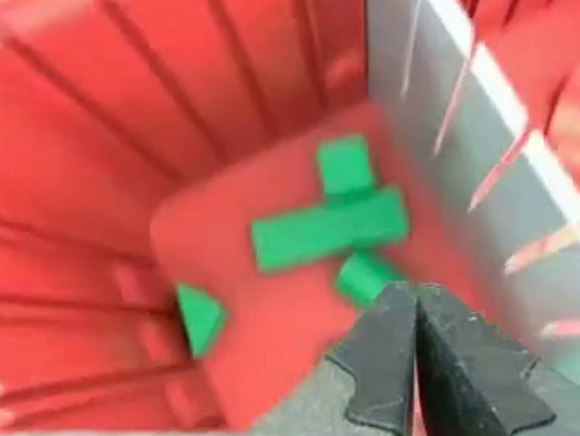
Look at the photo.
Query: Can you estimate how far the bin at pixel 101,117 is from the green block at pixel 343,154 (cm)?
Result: approx. 14.0 cm
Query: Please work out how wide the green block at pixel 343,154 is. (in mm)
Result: approx. 30 mm
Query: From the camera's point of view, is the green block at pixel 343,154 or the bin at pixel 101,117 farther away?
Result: the green block
